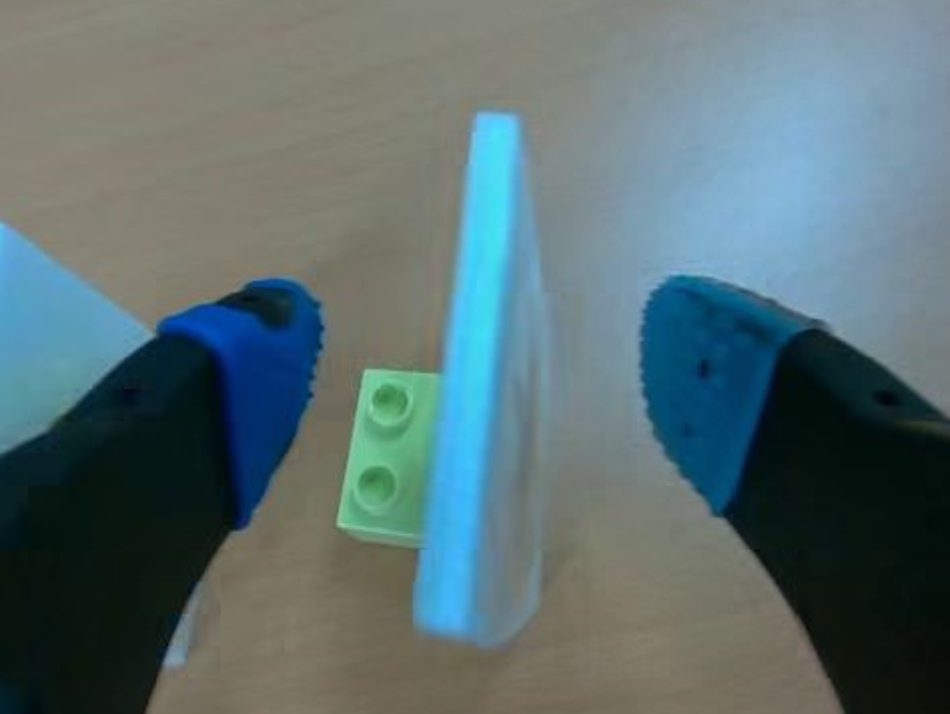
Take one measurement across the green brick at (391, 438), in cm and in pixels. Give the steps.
True span ≈ 3.4 cm
Endpoints: (377, 542), (401, 372)
Span in pixels = √((401 − 377)² + (542 − 372)²) = 172 px
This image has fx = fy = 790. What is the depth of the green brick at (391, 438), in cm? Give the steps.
Distance from the camera = focal length × true span / span in pixels = 790 × 3.4 / 172 = 15.6 cm
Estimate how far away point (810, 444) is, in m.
0.096
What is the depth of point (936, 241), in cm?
16.9
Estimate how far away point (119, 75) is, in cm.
21.7
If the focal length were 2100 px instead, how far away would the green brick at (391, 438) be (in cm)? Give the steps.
Distance from the camera = focal length × true span / span in pixels = 2100 × 3.4 / 172 = 41.5 cm
